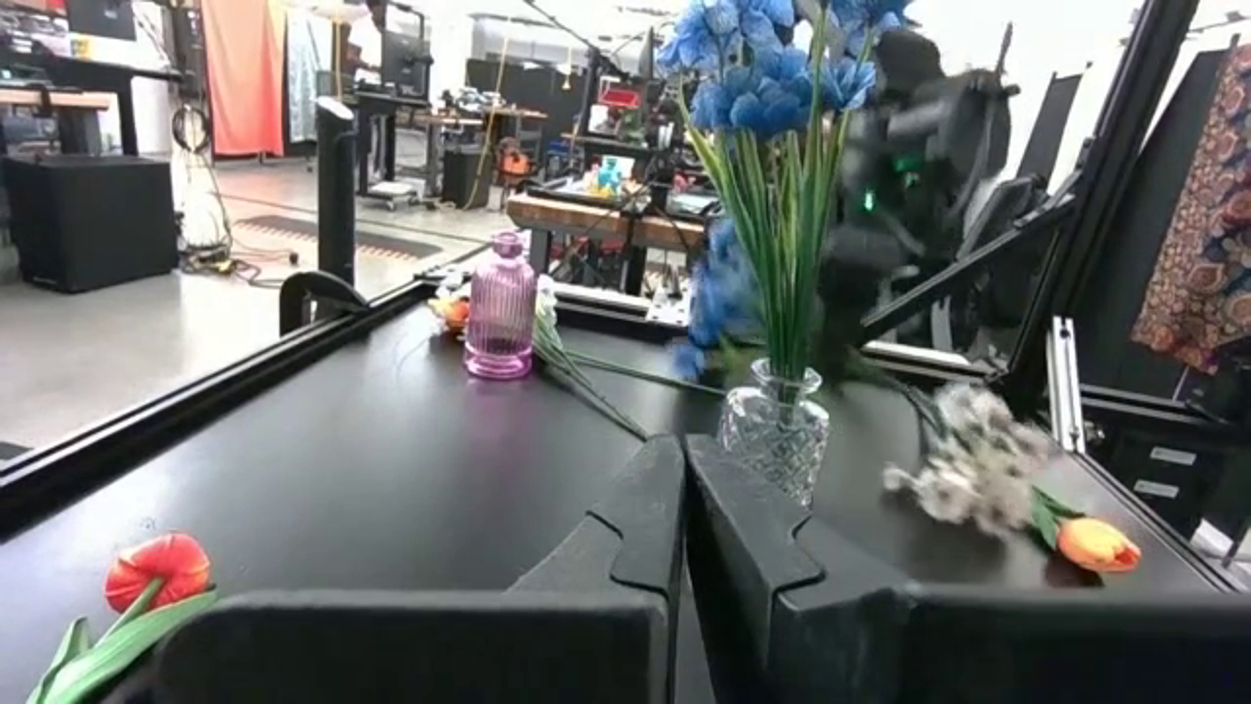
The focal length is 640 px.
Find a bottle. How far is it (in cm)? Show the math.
Pixel: (505, 282)
Edges: (496, 379), (507, 232)
Size in the image = sqrt((507 - 496)**2 + (379 - 232)**2) = 147 px
True size ~ 13.6 cm
Depth = focal length * true size / size in the image = 640 * 13.6 / 147 = 59.2 cm
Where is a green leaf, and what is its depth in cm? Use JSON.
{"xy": [98, 665], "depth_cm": 23.7}
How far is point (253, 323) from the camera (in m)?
2.903
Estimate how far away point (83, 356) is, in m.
2.375
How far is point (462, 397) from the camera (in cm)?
54.3
